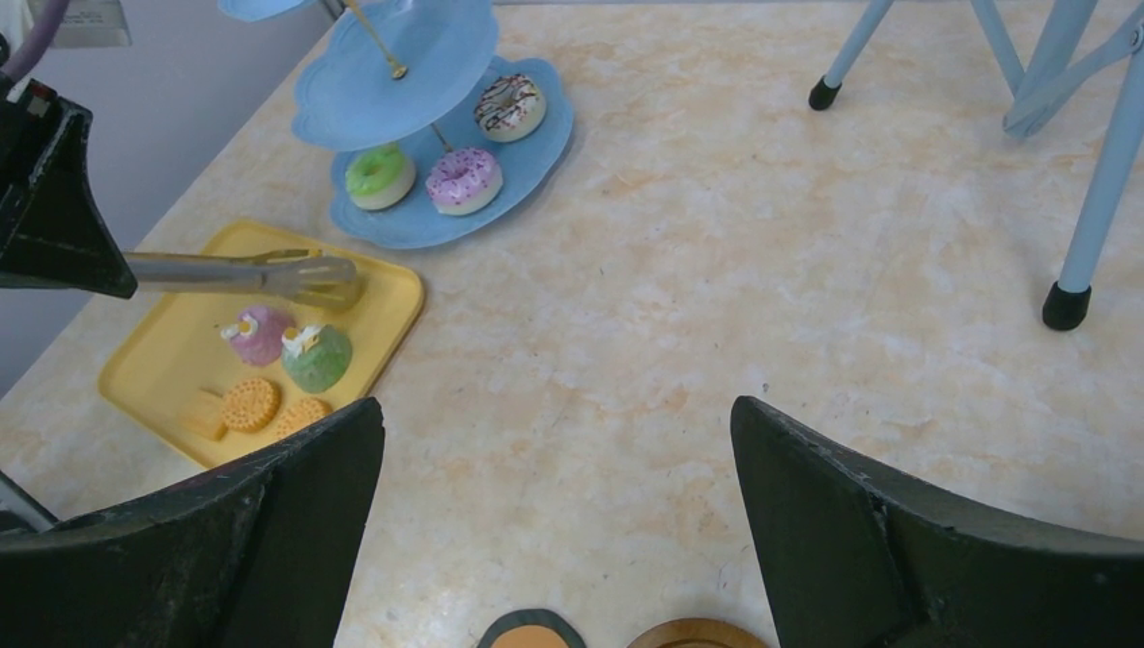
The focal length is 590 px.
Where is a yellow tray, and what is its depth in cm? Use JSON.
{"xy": [177, 358], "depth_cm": 55.8}
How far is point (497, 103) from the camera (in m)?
0.547
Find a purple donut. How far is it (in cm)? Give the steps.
Pixel: (463, 185)
Opposite edges: (431, 196), (497, 163)
Size in pixels = √((497 - 431)² + (196 - 163)²) = 74 px
Actual size ≈ 6.6 cm
Distance = focal length · actual size / size in pixels = 590 · 6.6 / 74 = 52.6 cm
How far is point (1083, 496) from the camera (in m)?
0.296
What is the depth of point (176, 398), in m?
0.529
